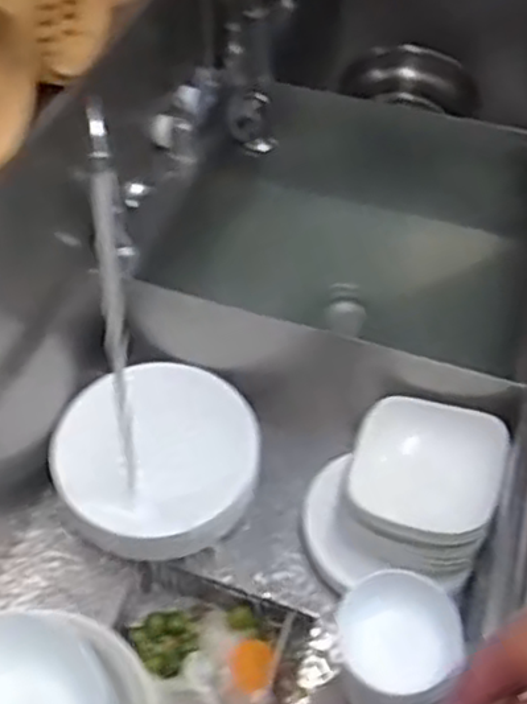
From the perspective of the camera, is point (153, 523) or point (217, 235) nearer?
point (153, 523)

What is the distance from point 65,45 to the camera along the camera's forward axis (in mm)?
881

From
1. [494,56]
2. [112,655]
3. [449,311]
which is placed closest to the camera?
[112,655]

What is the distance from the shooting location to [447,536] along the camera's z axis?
87.8 centimetres

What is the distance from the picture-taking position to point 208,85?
1.174 meters

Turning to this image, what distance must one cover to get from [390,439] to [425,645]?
0.779 feet

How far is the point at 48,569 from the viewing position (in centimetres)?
98.9

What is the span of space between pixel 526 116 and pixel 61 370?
0.937 meters

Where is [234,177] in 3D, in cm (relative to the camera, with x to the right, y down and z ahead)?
(-4.2, -25.0, 124.7)

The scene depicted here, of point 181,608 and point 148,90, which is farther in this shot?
point 148,90

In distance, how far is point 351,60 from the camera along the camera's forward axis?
5.244ft

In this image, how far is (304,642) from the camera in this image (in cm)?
95.4

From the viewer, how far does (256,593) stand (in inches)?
38.63

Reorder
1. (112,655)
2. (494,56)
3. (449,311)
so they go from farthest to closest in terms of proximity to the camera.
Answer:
1. (494,56)
2. (449,311)
3. (112,655)

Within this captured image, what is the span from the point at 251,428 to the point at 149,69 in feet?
1.537

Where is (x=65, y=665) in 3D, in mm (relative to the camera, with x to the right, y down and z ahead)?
(-177, 278, 789)

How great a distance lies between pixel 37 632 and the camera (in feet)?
2.590

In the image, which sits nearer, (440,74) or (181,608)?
(181,608)

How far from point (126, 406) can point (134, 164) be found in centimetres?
36.2

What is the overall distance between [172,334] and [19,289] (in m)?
0.189

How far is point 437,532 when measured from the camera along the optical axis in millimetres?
881

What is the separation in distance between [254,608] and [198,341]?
1.009ft

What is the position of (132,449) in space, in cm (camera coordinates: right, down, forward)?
(-14.1, 10.5, 94.8)
